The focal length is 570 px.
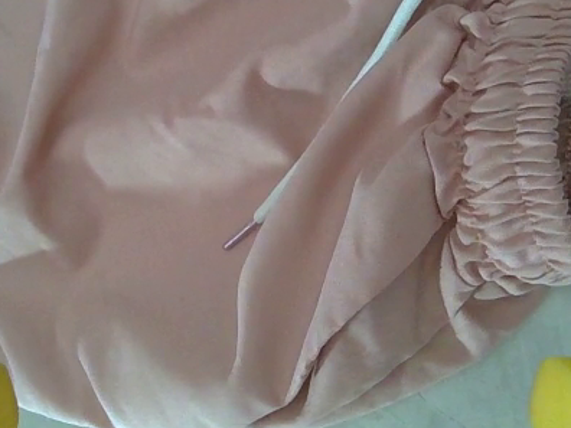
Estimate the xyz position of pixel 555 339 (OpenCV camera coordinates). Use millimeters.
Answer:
(85, 39, 185)

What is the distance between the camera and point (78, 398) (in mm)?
254

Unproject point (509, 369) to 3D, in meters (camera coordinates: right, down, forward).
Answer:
(0.073, 0.050, 0.190)

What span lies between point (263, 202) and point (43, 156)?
113 mm

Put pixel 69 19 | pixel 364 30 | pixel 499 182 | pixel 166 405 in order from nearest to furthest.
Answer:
pixel 499 182, pixel 364 30, pixel 166 405, pixel 69 19

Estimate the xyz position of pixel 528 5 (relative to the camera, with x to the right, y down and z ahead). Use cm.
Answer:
(6.8, -5.9, 15.8)

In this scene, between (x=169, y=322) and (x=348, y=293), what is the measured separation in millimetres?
94

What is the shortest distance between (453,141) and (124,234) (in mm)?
163

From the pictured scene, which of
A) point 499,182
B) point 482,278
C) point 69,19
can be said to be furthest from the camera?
point 69,19

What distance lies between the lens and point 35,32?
30.3 cm

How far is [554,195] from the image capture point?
14.1 cm

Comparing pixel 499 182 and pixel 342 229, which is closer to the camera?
pixel 499 182

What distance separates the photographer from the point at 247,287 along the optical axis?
0.657ft

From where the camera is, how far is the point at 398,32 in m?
0.181

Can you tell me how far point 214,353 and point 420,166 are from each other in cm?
10.7

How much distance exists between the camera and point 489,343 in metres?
0.189

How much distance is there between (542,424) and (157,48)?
207 millimetres

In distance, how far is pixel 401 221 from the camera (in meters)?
0.169

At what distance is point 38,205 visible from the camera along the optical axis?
264 mm

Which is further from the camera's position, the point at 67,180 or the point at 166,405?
the point at 67,180

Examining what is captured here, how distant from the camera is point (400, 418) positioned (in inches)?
8.09

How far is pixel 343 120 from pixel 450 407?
10.4 centimetres

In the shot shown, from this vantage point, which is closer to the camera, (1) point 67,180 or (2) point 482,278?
(2) point 482,278
